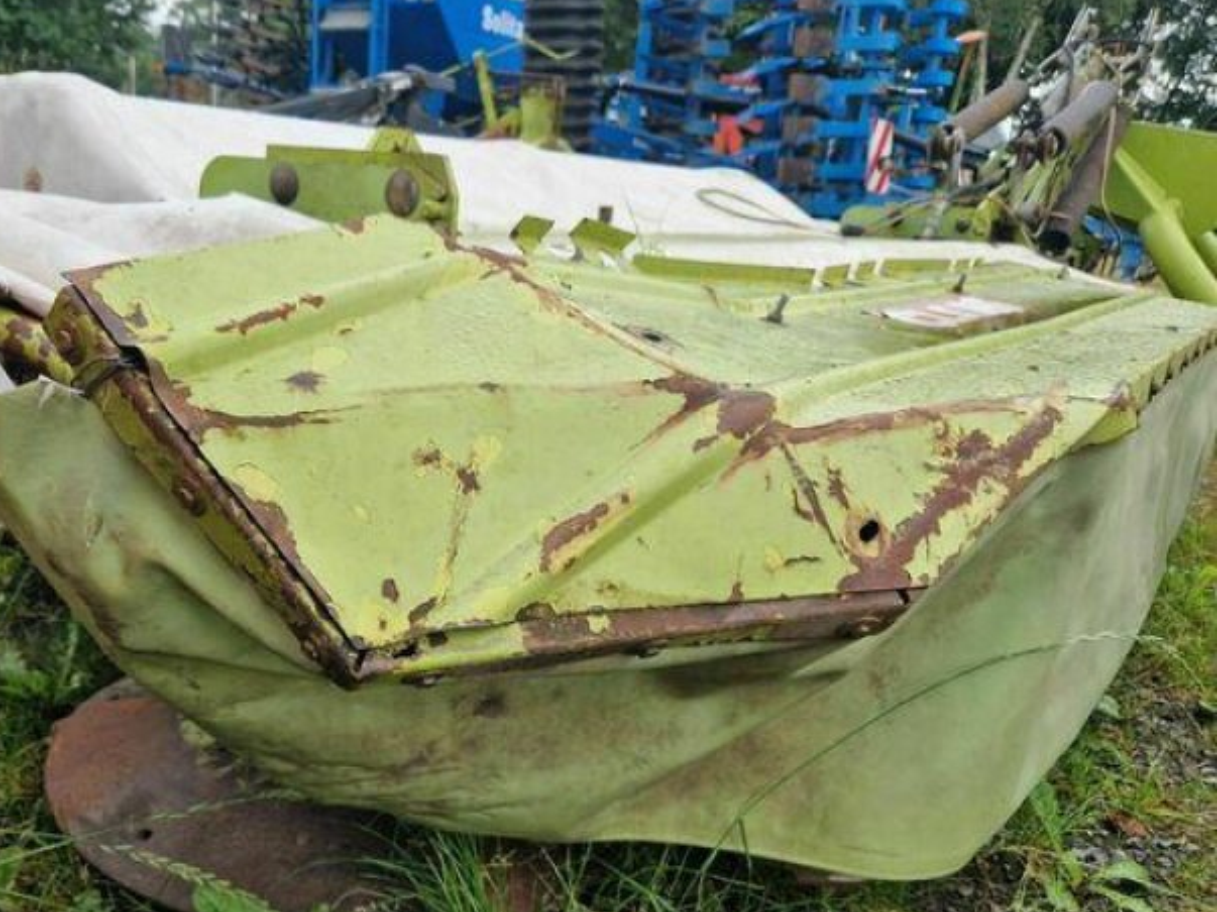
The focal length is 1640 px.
lens-to-round rusty disc at 202,816 distance: 180 centimetres
larger camera distance the metal bracket at 346,180 or the metal cylinder at 1082,186: the metal cylinder
